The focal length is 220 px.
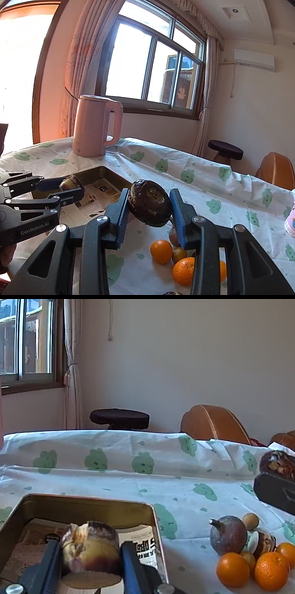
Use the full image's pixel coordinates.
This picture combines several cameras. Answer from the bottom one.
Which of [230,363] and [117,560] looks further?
[230,363]

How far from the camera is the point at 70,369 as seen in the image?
217.3 cm

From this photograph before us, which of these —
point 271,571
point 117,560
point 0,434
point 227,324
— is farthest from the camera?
point 227,324

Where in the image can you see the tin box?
[151,519]

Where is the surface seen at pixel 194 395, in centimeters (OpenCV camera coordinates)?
(55.8, -60.2, 251.0)

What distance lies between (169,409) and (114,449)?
220.3 centimetres

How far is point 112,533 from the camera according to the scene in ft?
0.354

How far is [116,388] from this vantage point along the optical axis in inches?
99.30

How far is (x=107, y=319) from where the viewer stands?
7.578 ft

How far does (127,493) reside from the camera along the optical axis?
34.5 centimetres

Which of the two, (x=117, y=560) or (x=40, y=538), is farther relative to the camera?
(x=40, y=538)

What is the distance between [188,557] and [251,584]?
0.084 metres

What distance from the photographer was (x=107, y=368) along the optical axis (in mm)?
2465

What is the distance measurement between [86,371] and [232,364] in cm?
170.0

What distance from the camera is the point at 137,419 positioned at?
6.940 ft

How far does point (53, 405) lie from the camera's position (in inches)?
80.97

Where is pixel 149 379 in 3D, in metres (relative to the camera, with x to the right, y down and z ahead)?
(0.052, -0.771, 2.493)

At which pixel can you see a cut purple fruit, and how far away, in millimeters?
(90,552), 92 millimeters

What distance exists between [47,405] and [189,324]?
1825 millimetres
